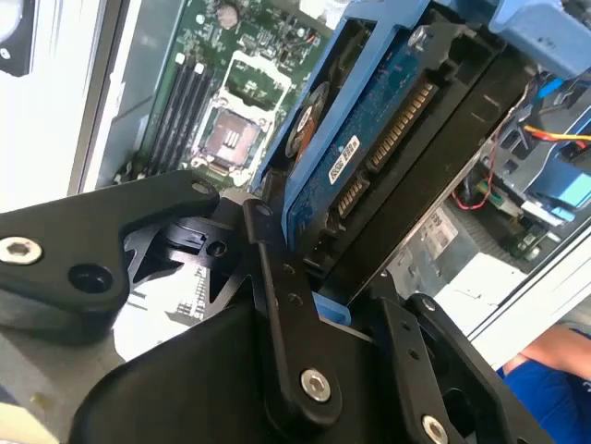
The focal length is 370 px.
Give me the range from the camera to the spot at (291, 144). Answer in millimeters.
165 mm

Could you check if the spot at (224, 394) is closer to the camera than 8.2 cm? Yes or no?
Yes

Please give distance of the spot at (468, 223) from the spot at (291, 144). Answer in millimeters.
297 mm

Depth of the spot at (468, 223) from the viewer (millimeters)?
391 mm

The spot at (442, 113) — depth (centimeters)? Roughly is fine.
9 cm

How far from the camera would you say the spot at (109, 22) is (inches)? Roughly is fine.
10 in

